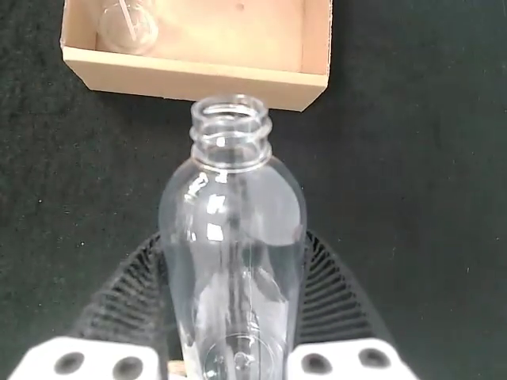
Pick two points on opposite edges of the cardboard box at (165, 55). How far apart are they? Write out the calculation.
Actual span ≈ 15.1 cm
Edge pixels: (62, 55), (330, 55)
Span in pixels = 330 − 62 = 268 px
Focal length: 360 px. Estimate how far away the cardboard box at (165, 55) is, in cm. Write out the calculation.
Distance from the camera = focal length × actual span ÷ span in pixels = 360 × 15.1 ÷ 268 = 20.3 cm
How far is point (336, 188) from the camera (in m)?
0.267
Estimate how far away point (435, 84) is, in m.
0.278
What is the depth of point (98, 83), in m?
0.227
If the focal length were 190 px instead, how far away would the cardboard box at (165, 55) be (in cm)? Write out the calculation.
Distance from the camera = focal length × actual span ÷ span in pixels = 190 × 15.1 ÷ 268 = 10.7 cm
